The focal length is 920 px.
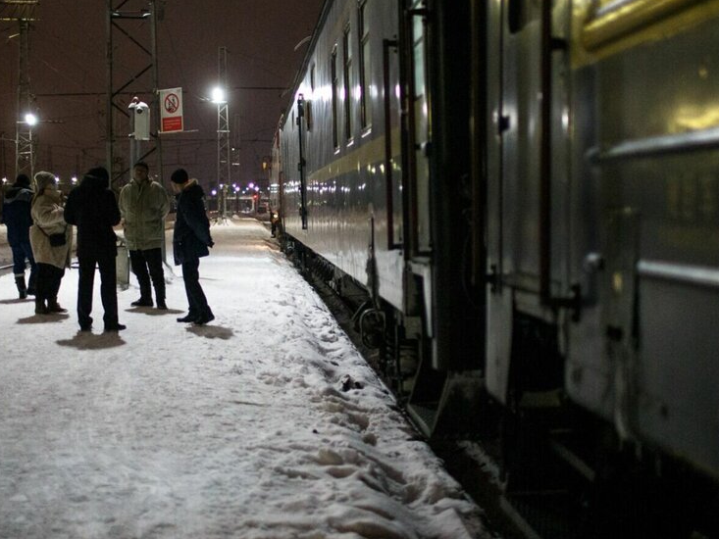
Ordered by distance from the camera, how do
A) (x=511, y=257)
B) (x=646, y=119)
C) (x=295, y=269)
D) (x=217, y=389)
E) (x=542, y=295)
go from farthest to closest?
(x=295, y=269), (x=217, y=389), (x=511, y=257), (x=542, y=295), (x=646, y=119)

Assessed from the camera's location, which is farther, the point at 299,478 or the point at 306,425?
the point at 306,425

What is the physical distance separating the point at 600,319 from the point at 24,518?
2.74 meters

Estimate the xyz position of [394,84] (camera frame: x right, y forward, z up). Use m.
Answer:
(0.22, 5.80, 1.17)

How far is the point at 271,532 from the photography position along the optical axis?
3971mm

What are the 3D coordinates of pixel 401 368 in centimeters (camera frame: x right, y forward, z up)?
(30, 654, -71)

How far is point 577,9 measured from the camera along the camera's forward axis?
2985mm

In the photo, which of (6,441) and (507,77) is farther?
(6,441)

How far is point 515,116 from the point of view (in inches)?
142

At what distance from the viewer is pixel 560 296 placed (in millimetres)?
3130

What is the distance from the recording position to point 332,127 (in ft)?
34.1

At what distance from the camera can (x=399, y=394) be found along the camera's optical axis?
6.83 metres

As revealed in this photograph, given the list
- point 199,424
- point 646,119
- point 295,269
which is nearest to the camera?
point 646,119

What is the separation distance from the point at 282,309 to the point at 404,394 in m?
6.07

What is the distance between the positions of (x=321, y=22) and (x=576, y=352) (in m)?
8.87

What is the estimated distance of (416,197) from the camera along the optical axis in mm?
4968

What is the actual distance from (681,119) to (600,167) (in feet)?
1.57

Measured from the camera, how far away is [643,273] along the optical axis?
253 cm

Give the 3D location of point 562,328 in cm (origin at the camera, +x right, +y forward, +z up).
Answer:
(69, 312, -20)

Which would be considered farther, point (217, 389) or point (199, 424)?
point (217, 389)

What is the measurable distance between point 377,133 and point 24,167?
1641 inches

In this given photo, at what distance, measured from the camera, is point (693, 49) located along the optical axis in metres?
2.27

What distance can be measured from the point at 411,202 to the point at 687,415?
2.88 m
